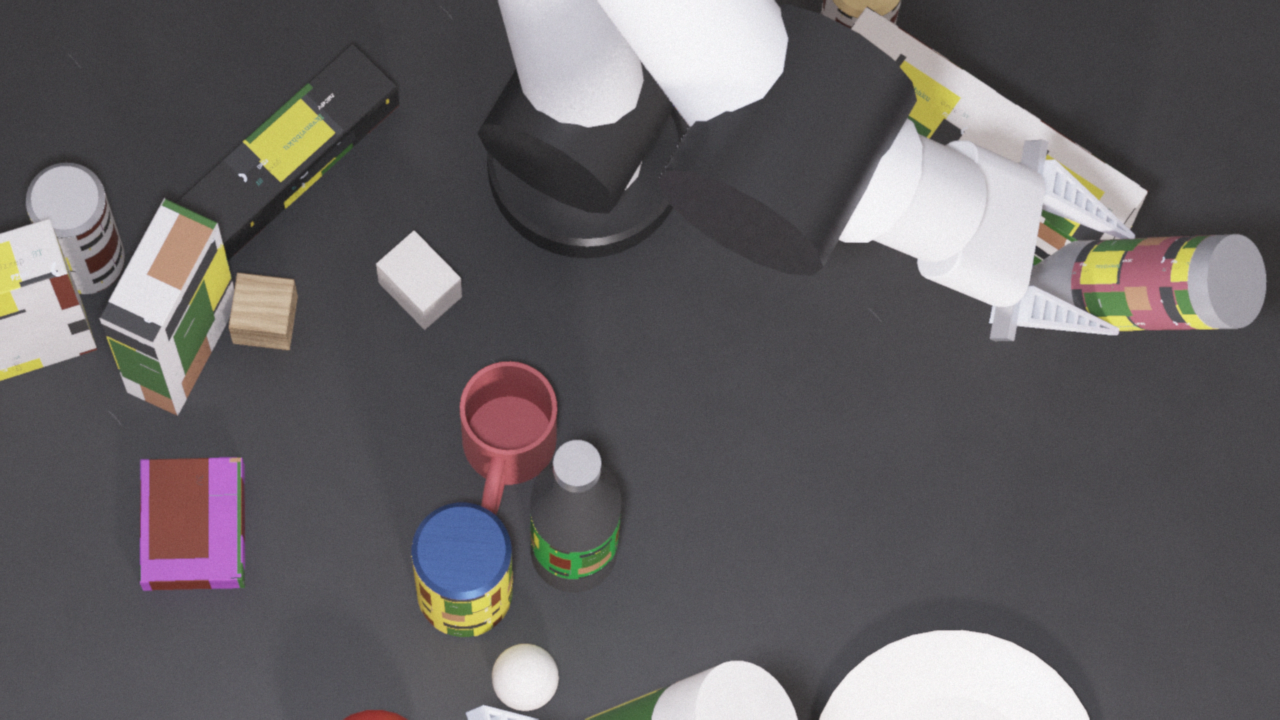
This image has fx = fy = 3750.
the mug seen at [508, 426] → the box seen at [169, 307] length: 0.9 ft
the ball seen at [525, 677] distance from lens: 8.3 ft
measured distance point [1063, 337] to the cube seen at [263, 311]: 1.8 ft
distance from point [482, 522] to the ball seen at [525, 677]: 0.4 ft
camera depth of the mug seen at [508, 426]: 8.6 ft
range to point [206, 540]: 8.4 ft
